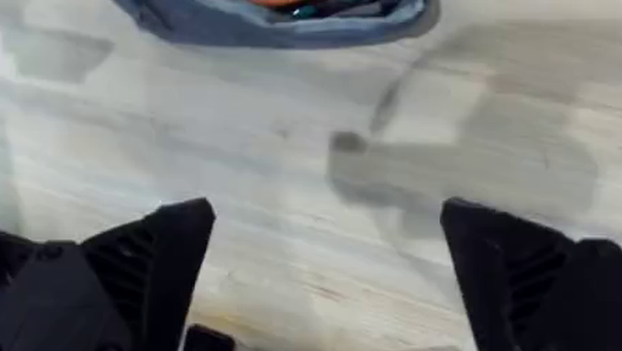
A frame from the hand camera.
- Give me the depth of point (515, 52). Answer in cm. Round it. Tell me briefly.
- Point (515, 52) appears at a camera distance of 36 centimeters.
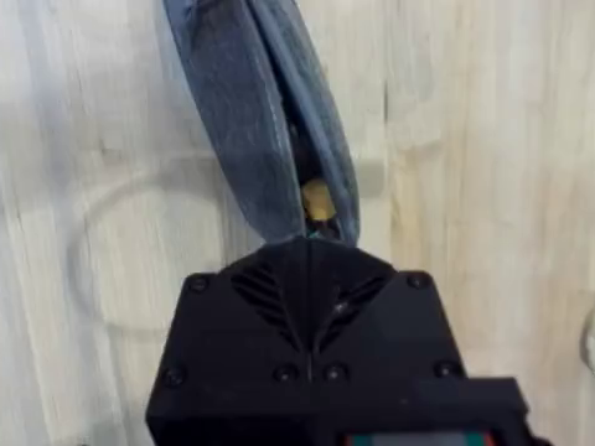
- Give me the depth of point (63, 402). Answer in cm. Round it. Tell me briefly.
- Point (63, 402) appears at a camera distance of 36 centimeters.
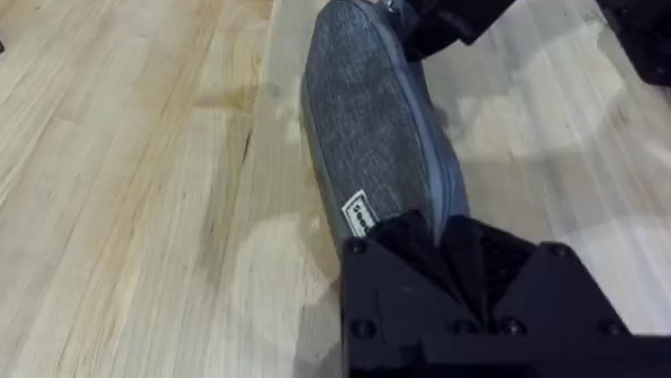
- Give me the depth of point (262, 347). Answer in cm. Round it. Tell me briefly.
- Point (262, 347) appears at a camera distance of 23 centimeters.
